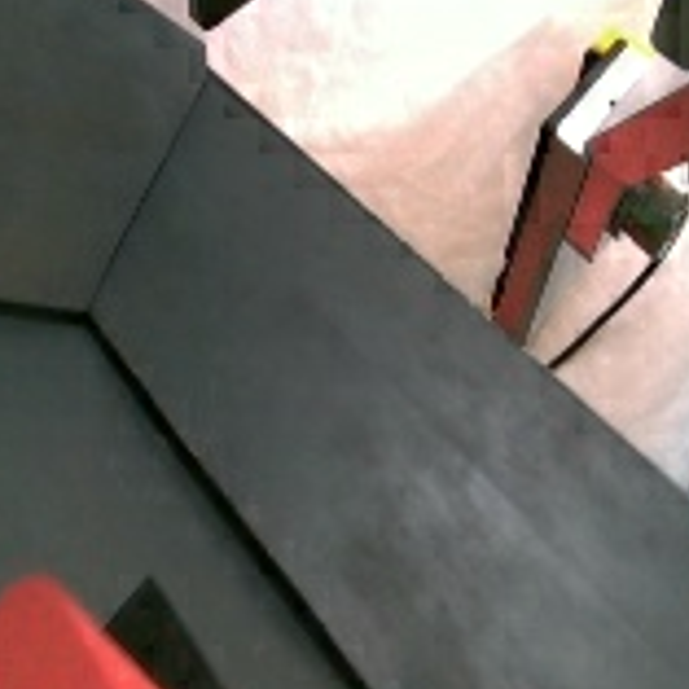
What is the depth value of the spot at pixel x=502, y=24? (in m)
0.561m
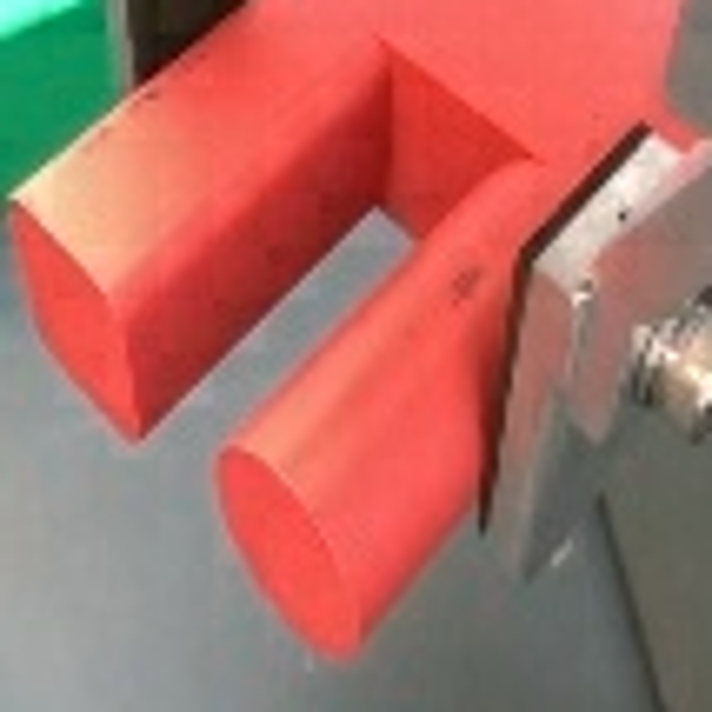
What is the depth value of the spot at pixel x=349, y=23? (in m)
0.158m
